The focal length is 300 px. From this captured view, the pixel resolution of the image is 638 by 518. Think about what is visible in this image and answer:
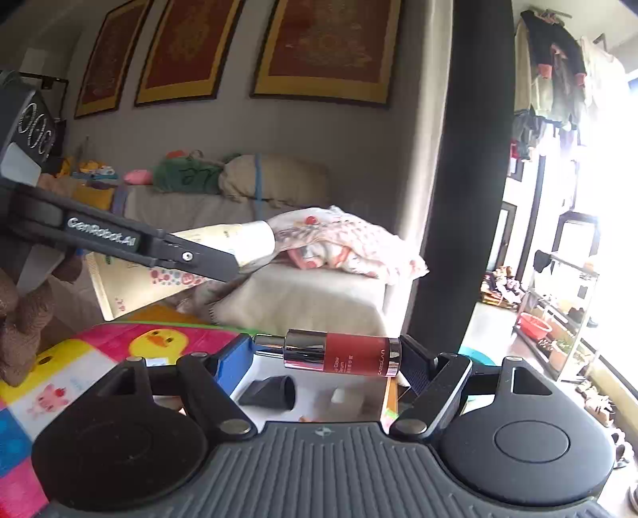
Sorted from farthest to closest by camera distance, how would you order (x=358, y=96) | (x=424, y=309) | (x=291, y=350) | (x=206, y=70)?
(x=206, y=70), (x=358, y=96), (x=424, y=309), (x=291, y=350)

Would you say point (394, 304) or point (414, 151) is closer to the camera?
point (414, 151)

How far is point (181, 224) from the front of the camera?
4.113ft

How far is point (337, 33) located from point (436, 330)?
144.4cm

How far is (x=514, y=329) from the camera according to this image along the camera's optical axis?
88.29 inches

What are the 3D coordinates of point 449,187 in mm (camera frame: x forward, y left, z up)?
(906, -425, 274)

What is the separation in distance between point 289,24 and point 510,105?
1157 millimetres

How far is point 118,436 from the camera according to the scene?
1.74 inches

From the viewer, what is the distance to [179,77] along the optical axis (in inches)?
53.22

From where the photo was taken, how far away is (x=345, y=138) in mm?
1249

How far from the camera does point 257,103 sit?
4.267 ft

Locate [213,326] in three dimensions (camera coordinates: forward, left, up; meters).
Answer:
(0.550, 0.213, -0.114)

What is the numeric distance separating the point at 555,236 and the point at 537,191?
77.5 cm

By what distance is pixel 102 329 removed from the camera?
43.5 centimetres

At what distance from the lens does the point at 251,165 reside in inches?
45.56

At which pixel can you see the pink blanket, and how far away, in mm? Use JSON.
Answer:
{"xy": [351, 247], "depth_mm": 564}

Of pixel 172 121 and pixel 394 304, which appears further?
pixel 172 121

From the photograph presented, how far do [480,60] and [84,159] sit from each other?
2521mm
